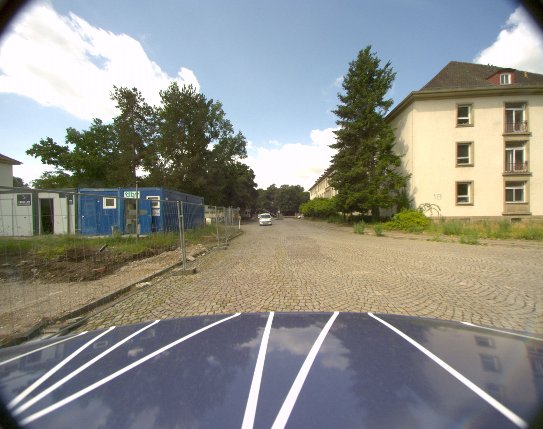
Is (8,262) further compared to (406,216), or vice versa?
(406,216)

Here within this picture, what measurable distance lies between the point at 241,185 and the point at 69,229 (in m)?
41.7

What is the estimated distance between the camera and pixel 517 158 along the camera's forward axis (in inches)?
724

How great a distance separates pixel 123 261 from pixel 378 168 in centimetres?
1941

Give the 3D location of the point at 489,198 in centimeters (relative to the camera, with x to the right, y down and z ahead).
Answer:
(1931, -164, 1694)

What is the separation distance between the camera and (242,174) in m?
58.5

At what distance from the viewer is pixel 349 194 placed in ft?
57.8

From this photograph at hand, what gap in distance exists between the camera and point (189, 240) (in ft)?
36.3

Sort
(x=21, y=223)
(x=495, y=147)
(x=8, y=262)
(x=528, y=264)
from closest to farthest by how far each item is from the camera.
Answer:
(x=528, y=264), (x=8, y=262), (x=21, y=223), (x=495, y=147)

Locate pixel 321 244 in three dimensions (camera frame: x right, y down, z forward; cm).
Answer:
(249, 144, 982)

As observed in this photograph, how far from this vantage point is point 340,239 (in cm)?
1166

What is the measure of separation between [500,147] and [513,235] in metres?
12.2

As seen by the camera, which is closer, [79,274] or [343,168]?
[79,274]

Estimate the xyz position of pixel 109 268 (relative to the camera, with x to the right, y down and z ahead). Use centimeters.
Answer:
(-525, 166, 613)

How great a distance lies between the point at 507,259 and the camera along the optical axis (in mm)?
6692

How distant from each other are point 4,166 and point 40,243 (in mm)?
33734

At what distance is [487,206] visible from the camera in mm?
16983

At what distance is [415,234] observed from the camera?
13067 mm

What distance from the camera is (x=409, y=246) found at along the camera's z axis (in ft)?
29.6

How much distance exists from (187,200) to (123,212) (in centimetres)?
380

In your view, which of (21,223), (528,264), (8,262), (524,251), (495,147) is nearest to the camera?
(528,264)

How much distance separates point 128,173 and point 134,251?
98.9ft

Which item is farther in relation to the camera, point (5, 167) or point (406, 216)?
point (5, 167)
